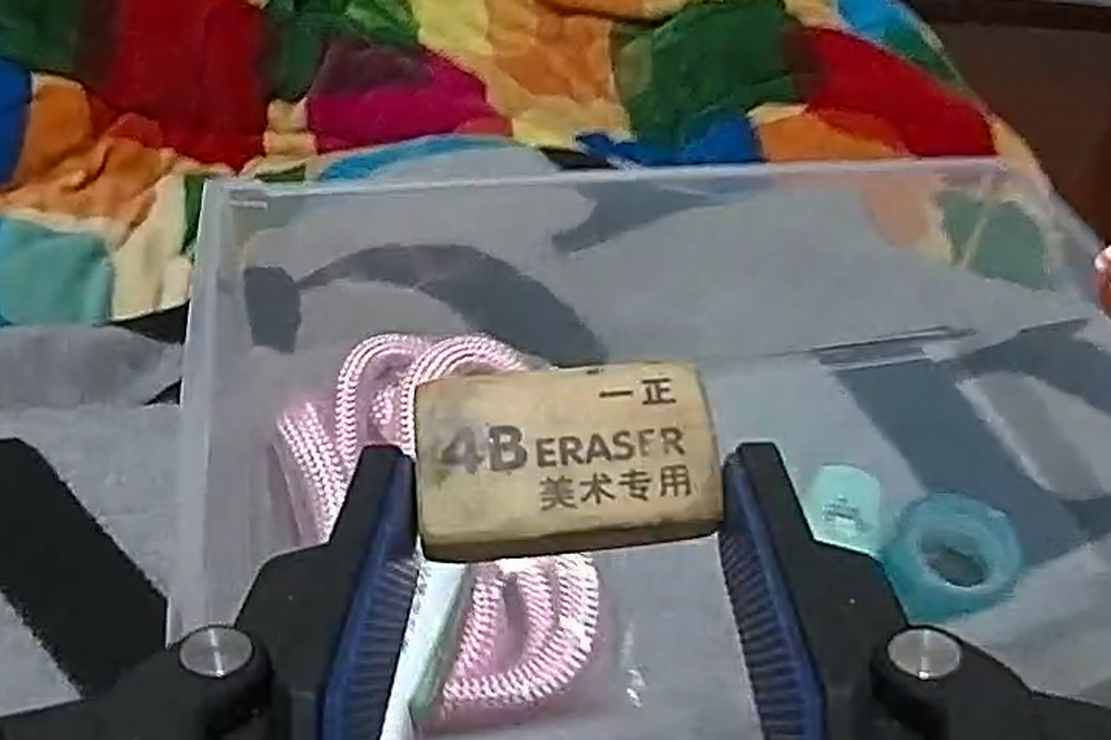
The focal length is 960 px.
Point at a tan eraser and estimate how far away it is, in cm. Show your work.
Pixel: (577, 459)
Edge pixels: (560, 369), (573, 552)
Apparent size = sqrt((573 - 560)^2 + (552 - 369)^2) = 183 px
Actual size: about 2.5 cm
Depth = focal length * actual size / apparent size = 960 * 2.5 / 183 = 13.1 cm
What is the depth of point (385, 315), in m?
0.263
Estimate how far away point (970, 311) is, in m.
0.326
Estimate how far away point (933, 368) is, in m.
0.321
